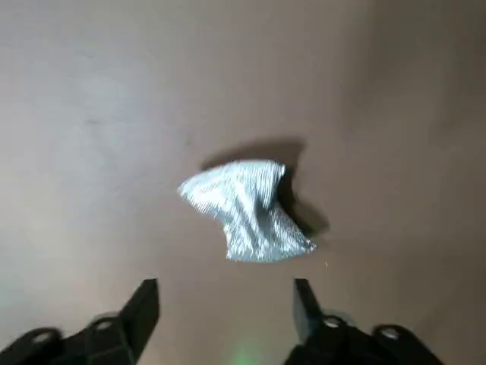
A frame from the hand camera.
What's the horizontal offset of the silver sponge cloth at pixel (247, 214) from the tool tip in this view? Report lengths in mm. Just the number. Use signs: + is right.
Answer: +11
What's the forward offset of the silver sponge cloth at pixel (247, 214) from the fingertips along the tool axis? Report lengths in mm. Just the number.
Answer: 114
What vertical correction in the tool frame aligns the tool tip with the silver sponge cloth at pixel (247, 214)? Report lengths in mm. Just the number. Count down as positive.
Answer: -14
